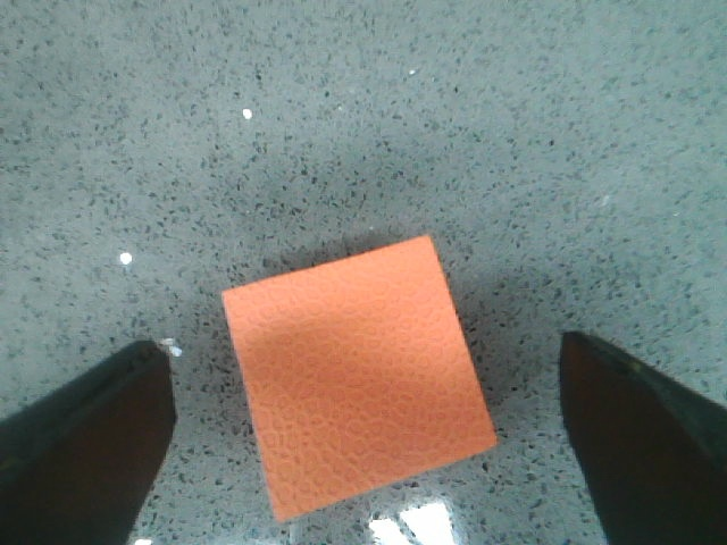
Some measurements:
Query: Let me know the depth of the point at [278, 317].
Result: 148 mm
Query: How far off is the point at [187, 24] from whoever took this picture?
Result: 237 mm
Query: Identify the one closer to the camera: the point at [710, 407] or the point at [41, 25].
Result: the point at [710, 407]
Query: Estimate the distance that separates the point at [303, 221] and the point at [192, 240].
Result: 43 mm
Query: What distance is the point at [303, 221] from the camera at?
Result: 218 mm
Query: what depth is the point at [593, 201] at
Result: 227 mm
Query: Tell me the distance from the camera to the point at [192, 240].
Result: 214 mm
